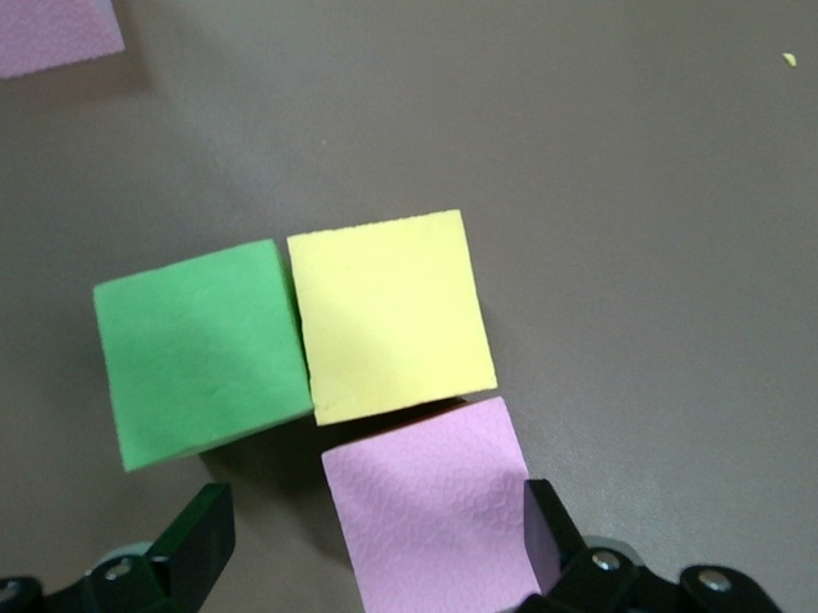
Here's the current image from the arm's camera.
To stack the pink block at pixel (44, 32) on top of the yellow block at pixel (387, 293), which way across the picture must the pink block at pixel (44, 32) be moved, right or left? right
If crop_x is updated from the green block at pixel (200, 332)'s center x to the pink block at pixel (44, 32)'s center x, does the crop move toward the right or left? left
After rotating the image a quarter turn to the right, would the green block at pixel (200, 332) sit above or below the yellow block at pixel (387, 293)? above
